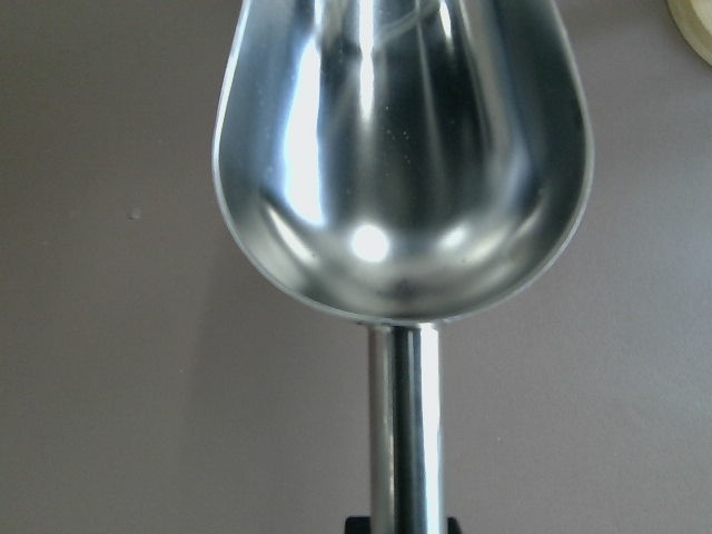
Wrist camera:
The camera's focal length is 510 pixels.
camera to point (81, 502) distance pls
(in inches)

The camera is 12.0 inches from point (81, 502).

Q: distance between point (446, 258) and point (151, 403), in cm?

I'd say 23.5 centimetres.

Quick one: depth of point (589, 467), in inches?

It's 13.2 inches away.

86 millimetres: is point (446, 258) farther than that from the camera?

yep

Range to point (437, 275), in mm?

Close to 146 millimetres.

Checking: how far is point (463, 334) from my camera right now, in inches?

Somewhere near 12.8 inches.

